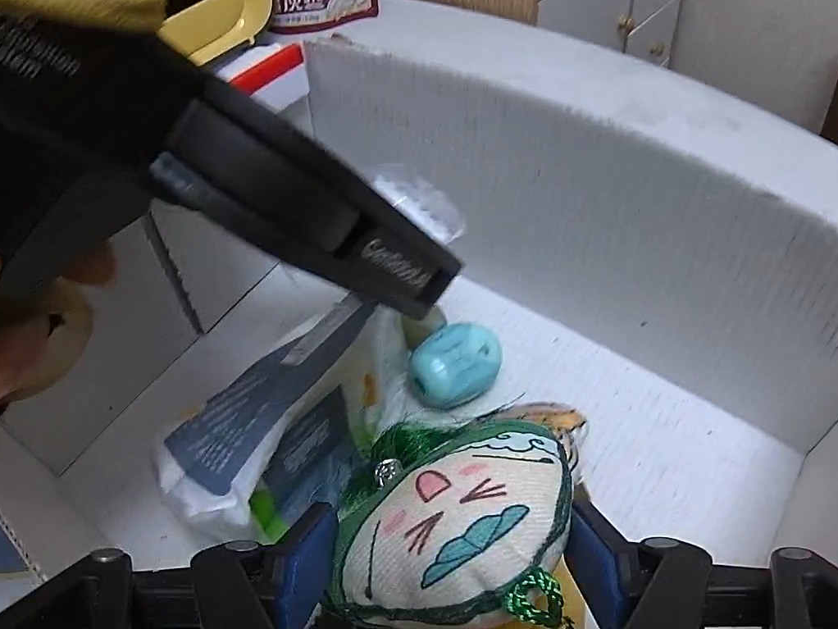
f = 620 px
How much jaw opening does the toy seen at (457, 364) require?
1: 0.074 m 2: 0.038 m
2
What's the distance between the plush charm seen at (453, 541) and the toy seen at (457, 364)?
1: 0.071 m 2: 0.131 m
2
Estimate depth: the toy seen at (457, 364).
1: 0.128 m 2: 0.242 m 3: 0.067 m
2
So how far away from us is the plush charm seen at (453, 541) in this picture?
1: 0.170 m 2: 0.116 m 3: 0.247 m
2
